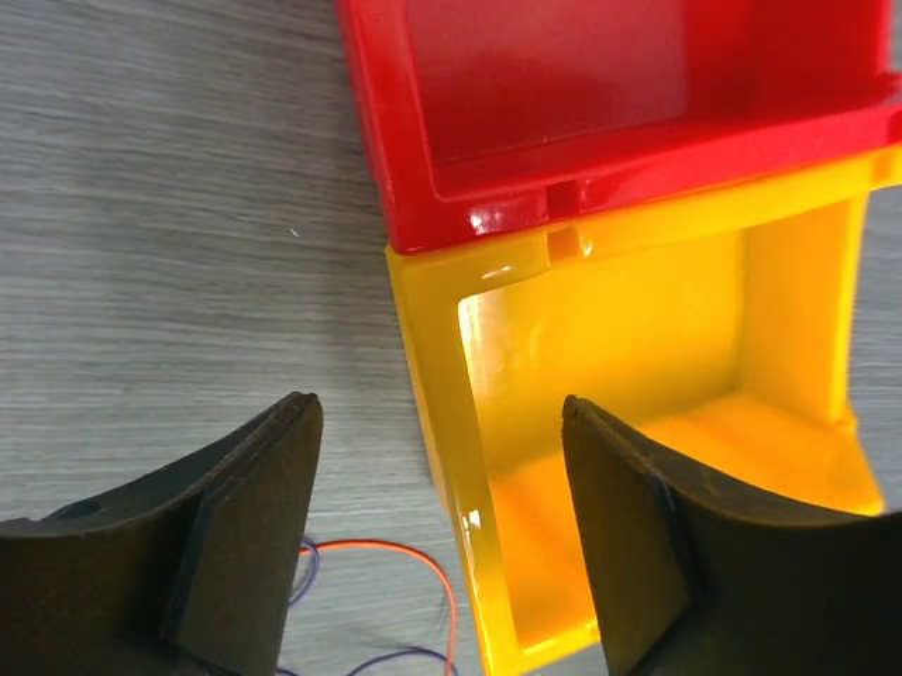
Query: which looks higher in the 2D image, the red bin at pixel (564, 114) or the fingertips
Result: the red bin at pixel (564, 114)
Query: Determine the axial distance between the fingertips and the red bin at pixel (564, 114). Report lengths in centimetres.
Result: 9.5 centimetres
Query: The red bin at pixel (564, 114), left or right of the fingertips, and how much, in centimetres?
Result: 4.2 centimetres right
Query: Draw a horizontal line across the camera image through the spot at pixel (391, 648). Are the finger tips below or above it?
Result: above
